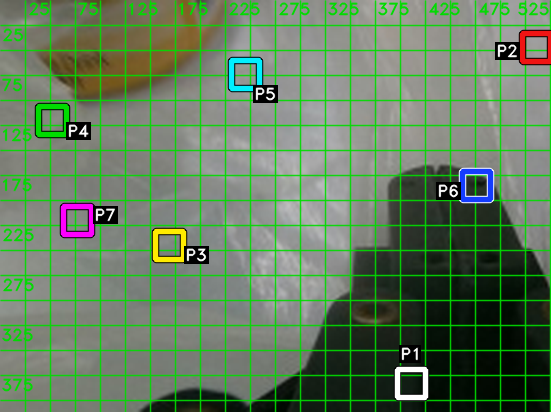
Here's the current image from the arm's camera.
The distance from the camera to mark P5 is 5.2 inches.
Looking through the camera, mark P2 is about 5.0 inches away.
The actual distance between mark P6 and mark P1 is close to 1.9 inches.
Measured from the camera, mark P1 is 2.4 inches away.
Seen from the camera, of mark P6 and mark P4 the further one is mark P4.
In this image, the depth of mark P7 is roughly 4.8 inches.
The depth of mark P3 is 4.6 inches.
